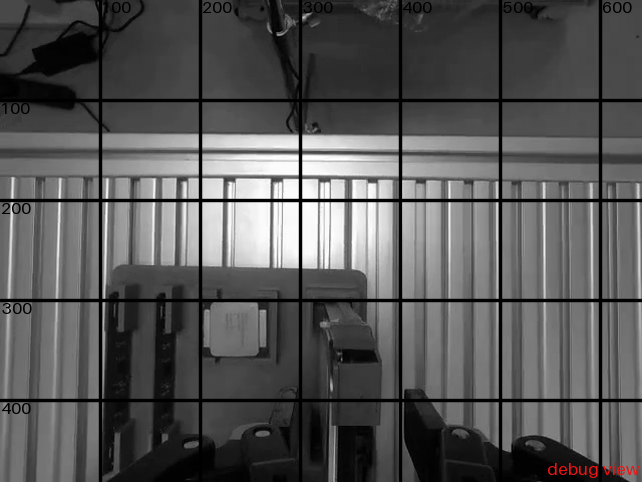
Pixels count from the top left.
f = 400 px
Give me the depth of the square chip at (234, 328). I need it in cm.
29.9cm.
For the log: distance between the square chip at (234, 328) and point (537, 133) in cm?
118.8cm.
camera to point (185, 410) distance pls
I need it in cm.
31.1cm.
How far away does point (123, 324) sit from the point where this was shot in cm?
29.1cm.
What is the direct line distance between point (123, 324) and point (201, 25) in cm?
117.2cm.
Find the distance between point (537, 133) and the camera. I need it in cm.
116.4cm.
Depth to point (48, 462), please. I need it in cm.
31.8cm.
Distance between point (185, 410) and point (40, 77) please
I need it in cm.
129.2cm.
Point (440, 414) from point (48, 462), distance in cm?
32.1cm.
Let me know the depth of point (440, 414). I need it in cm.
31.9cm.
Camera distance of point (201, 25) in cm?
118.6cm.
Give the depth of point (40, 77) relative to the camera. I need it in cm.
116.9cm.
